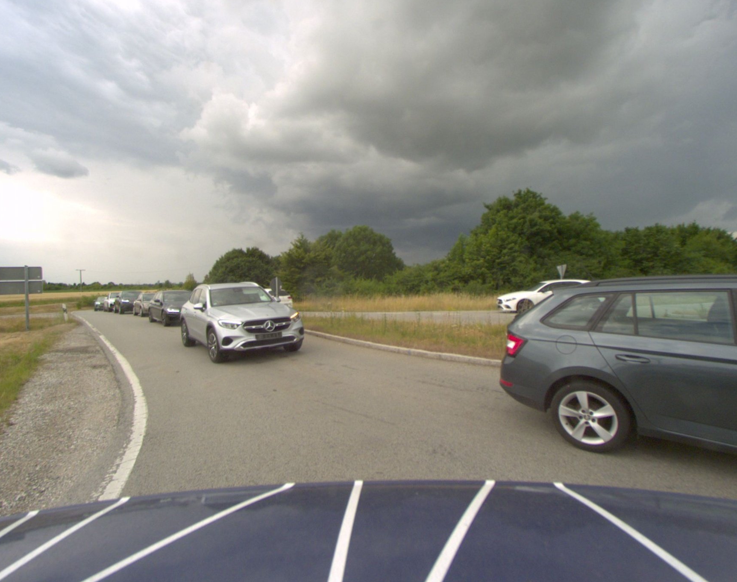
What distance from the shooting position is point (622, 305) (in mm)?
3352

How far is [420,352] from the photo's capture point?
7.80 m

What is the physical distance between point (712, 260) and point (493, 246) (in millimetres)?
19155

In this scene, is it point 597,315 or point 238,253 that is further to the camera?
point 238,253

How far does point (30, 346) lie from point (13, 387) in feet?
25.2

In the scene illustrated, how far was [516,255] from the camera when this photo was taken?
108ft

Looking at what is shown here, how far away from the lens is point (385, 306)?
971 inches

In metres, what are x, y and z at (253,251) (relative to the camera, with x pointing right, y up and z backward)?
(-17.63, 6.07, -59.49)

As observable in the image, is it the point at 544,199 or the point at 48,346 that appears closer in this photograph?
the point at 48,346

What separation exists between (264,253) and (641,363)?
60.3 meters

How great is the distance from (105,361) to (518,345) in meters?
9.78

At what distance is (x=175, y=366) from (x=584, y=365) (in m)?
7.86

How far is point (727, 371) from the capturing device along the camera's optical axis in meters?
2.70

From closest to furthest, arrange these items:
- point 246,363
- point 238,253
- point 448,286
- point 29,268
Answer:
point 246,363
point 29,268
point 448,286
point 238,253

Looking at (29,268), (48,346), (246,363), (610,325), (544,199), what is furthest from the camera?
(544,199)

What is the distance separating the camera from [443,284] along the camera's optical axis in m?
33.4

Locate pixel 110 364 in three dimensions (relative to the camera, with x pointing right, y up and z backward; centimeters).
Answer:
(-603, -171, -900)

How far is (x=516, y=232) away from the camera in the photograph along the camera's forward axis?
34287 mm

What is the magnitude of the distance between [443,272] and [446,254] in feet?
17.8

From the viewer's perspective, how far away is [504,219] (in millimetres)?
34181

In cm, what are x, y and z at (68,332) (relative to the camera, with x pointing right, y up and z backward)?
(-1230, -169, -1569)

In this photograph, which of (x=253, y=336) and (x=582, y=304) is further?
(x=253, y=336)

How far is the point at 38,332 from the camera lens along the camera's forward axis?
1661 centimetres
